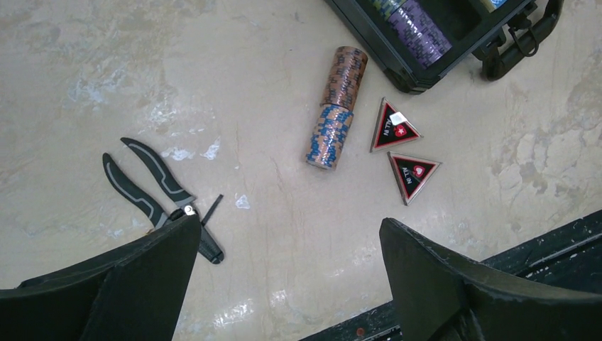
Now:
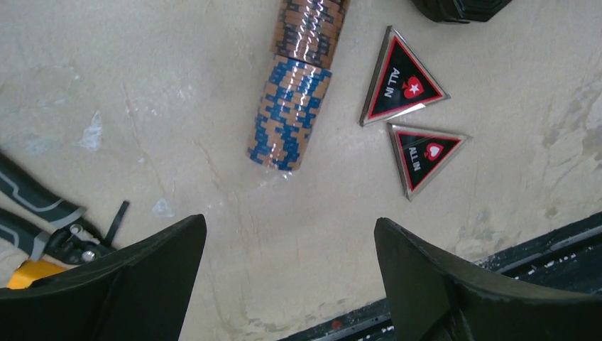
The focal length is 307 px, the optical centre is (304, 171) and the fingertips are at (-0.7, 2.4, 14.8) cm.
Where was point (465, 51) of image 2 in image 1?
[428, 112]
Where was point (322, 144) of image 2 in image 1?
[347, 164]
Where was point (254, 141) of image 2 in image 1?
[310, 149]
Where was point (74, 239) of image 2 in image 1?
[185, 215]
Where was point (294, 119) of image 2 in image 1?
[334, 135]
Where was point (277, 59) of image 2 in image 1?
[325, 106]
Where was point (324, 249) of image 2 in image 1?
[349, 244]
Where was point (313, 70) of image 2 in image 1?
[344, 110]
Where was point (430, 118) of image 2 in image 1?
[413, 150]
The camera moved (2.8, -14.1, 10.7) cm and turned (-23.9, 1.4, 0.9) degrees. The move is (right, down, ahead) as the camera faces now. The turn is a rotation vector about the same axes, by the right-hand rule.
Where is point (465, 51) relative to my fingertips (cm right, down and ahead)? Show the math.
Match in image 1: (428, 112)
Lens distortion: small
Without the rotation = (428, 112) rotated by (23.9, -1.4, -0.9) degrees = (440, -43)
Shift in y = -43 - 51 = -94 px
Pixels from centre = -43 - 171 = -214 px
Depth = (focal length · move down - pixels from centre · move ahead) / shift = (307 · (-14.1) - (-214) · 10.7) / (-94) = (-4328.7 - (-2289.8)) / (-94) = -2038.9 / (-94) = 21.7 cm
Right of the camera ≈ 11.5 cm
Down from the camera ≈ -8.6 cm
Offset = (right, down, depth) - fingertips = (11.5, -8.6, 21.7) - (-0.7, 2.4, 14.8) = (12.2, -11.0, 6.9) cm
Is that point where the fingertips would close? no
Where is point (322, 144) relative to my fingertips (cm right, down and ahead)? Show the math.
Match in image 1: (347, 164)
Lens distortion: small
Without the rotation = (347, 164) rotated by (23.9, -1.4, -0.9) degrees = (342, 26)
Shift in y = 26 - 144 = -118 px
Pixels from centre = 26 - 171 = -145 px
Depth = (focal length · move down - pixels from centre · move ahead) / shift = (307 · (-14.1) - (-145) · 10.7) / (-118) = (-4328.7 - (-1551.5)) / (-118) = -2777.2 / (-118) = 23.5 cm
Right of the camera = (x - centre x) · depth / focal length = (322 - 304) · 23.5 / 307 = 1.4 cm
Down from the camera = (y - centre y) · depth / focal length = (144 - 171) · 23.5 / 307 = -2.1 cm
Offset = (right, down, depth) - fingertips = (1.4, -2.1, 23.5) - (-0.7, 2.4, 14.8) = (2.1, -4.5, 8.7) cm
Is that point where the fingertips would close? no
